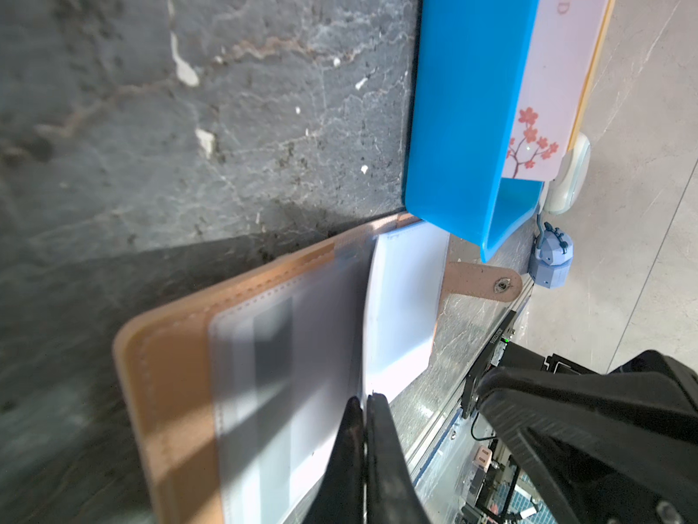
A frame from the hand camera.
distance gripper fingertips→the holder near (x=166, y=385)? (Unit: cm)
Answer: 5.8
